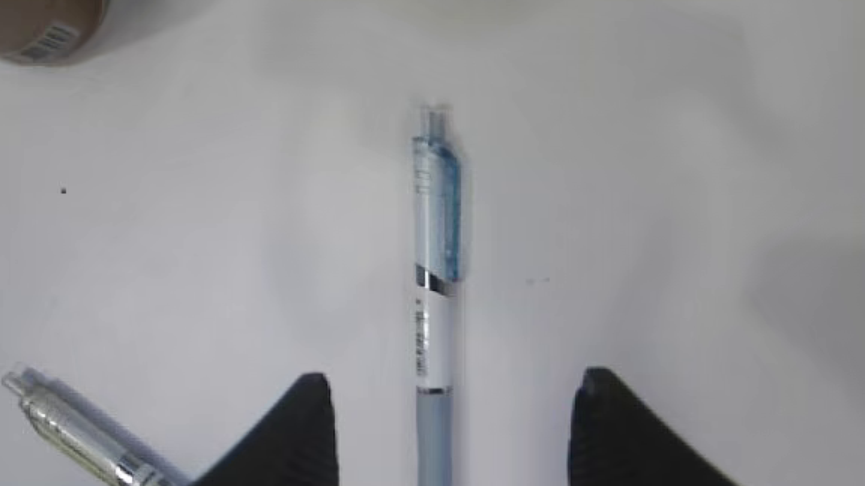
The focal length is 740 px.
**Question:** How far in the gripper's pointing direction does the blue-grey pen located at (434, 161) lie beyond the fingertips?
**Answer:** 5.4 in.

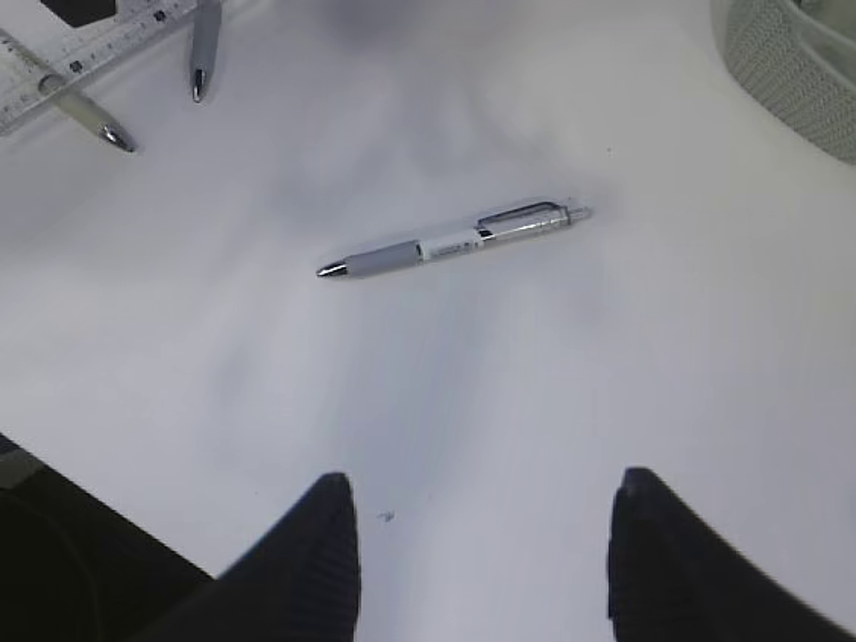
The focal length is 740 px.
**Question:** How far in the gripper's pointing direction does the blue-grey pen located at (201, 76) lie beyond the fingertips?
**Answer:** 12.6 in.

